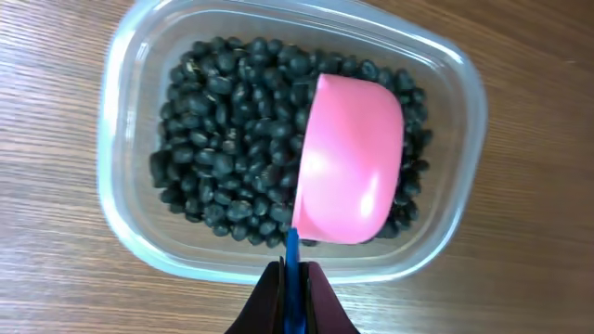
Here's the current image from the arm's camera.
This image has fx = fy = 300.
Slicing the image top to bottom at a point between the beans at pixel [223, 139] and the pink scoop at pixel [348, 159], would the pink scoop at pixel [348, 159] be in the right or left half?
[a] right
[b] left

a

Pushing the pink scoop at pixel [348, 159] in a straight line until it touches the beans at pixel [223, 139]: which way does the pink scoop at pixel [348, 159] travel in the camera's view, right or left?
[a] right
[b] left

b

